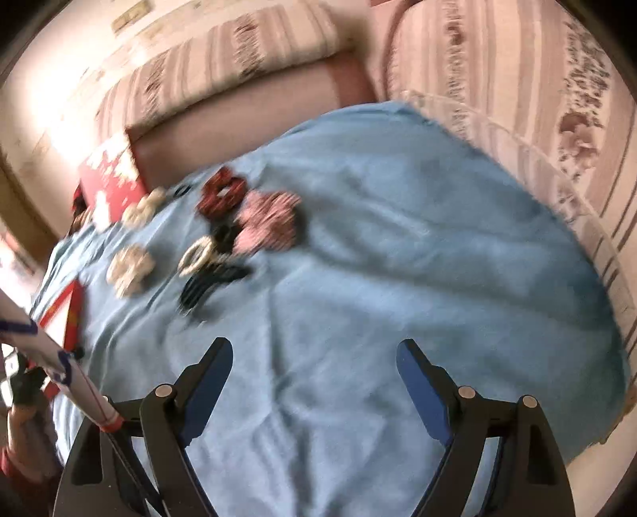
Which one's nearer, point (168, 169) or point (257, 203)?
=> Point (257, 203)
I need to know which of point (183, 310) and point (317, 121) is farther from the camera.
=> Point (317, 121)
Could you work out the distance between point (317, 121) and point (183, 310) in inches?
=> Approximately 20.2 inches
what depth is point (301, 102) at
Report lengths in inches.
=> Approximately 19.4 inches
